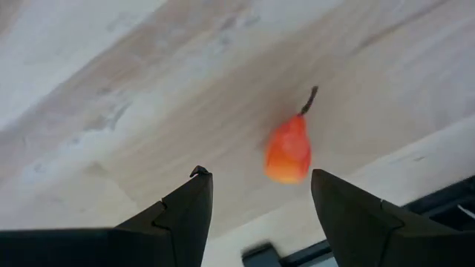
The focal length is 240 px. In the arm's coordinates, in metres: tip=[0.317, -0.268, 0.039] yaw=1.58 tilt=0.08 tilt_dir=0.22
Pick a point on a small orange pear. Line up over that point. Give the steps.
Small orange pear: at (288, 151)
Spot straight below the gripper: (255, 139)
Offset right in the image ≈ 0.016 m
Offset up in the image ≈ 0.003 m
Image right, in the arm's axes = (cos(yaw), sin(yaw)) = (cos(1.58), sin(1.58)) = (-0.009, 1.000)
Image up, in the arm's axes = (-sin(yaw), cos(yaw)) = (-1.000, -0.009)
Move = offset right × image right + offset up × image up = 0.016 × (-0.009, 1.000) + 0.003 × (-1.000, -0.009) = (-0.003, 0.016) m
Goal = tip + move = (0.317, -0.268) + (-0.003, 0.016) = (0.314, -0.252) m
Length of the move = √((-0.003)² + 0.016²) = 0.016 m
Lined up to begin with (within 0.02 m)? 0.016 < 0.02, so yes
